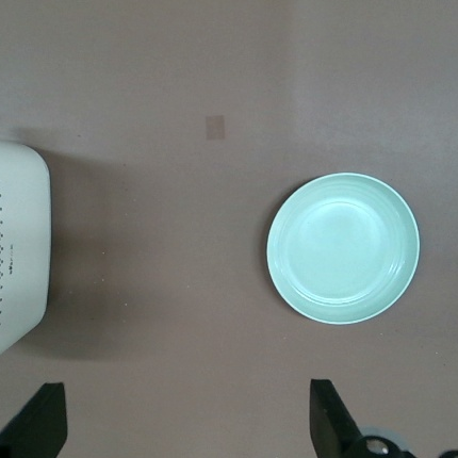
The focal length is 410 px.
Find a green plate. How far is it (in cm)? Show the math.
Pixel: (344, 234)
Endpoints: (267, 248), (419, 248)
Size in pixels = 419 - 267 = 152 px
Actual size ≈ 19.9 cm
Distance from the camera = focal length * actual size / size in pixels = 410 * 19.9 / 152 = 53.7 cm
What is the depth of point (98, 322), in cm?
56.5
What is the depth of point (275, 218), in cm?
53.2
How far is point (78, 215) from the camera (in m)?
0.55
